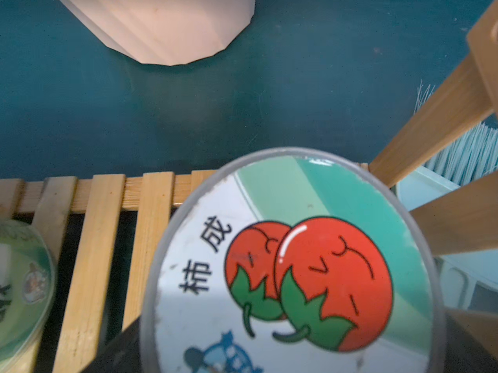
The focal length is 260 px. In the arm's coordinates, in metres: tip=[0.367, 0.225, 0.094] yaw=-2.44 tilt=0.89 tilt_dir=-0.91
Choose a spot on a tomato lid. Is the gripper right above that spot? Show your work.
Tomato lid: pixel (294, 315)
Going straight down, the gripper lands at: (284, 317)
Offset right in the image ≈ 0.001 m
Offset up in the image ≈ 0.002 m
Image right, in the arm's axes = (cos(yaw), sin(yaw)) = (cos(-2.44), sin(-2.44)) = (-0.764, -0.645)
Image up, in the arm's axes = (-sin(yaw), cos(yaw)) = (0.645, -0.764)
Move = offset right × image right + offset up × image up = 0.001 × (-0.764, -0.645) + 0.002 × (0.645, -0.764) = (0.001, -0.002) m
Goal = tip + move = (0.367, 0.225) + (0.001, -0.002) = (0.368, 0.223) m
Distance to move = √(0.001² + (-0.002)²) = 0.002 m
Lined up (within 0.02 m)? 0.002 < 0.02, so yes
